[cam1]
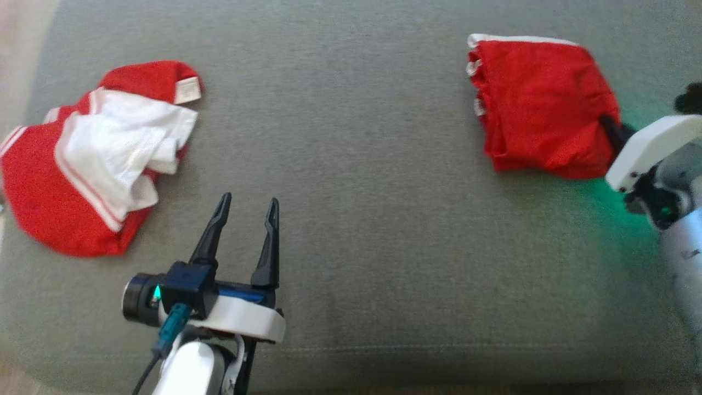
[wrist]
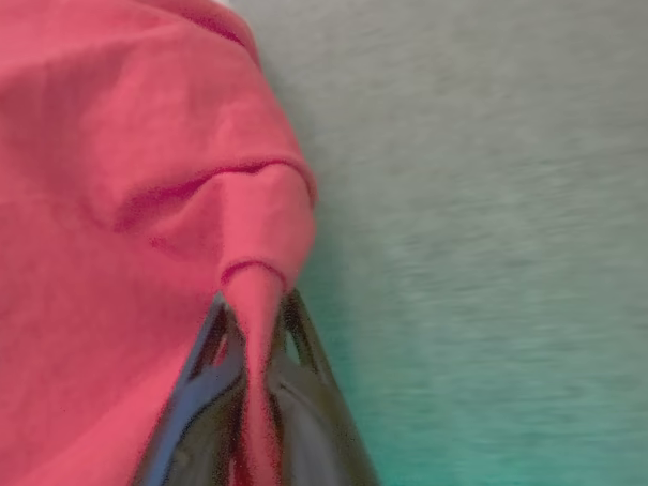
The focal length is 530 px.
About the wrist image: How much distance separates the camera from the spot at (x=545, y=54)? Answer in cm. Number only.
14.7
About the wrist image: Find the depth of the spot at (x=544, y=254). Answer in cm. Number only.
12.5
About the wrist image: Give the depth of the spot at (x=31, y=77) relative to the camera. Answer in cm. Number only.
14.9
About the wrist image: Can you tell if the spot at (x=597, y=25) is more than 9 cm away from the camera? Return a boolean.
true
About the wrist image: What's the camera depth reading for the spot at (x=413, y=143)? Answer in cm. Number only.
14.3
